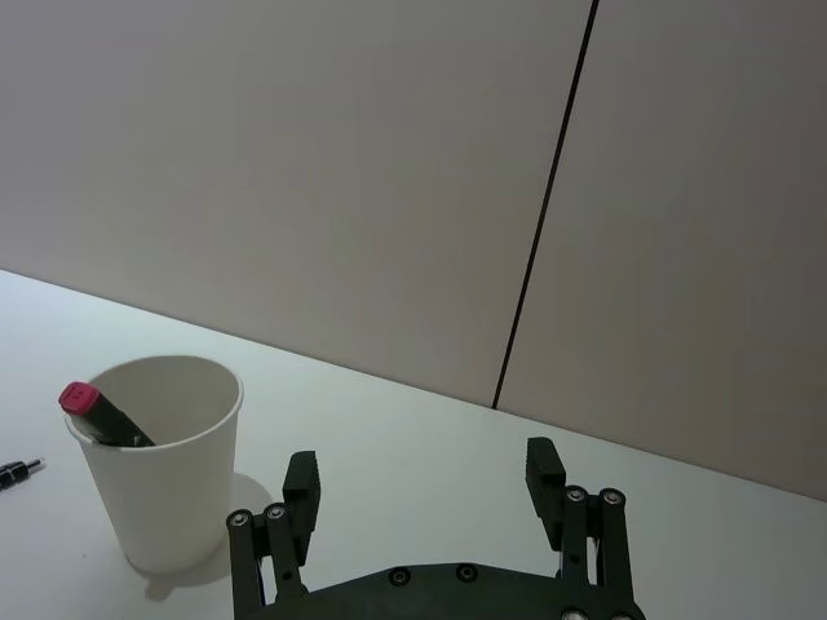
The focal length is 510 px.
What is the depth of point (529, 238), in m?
0.502
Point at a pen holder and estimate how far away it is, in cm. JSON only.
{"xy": [162, 478], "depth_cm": 31.6}
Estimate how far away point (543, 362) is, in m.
0.555
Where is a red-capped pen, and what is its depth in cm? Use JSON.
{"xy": [97, 411], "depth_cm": 28.0}
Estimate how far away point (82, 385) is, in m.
0.275
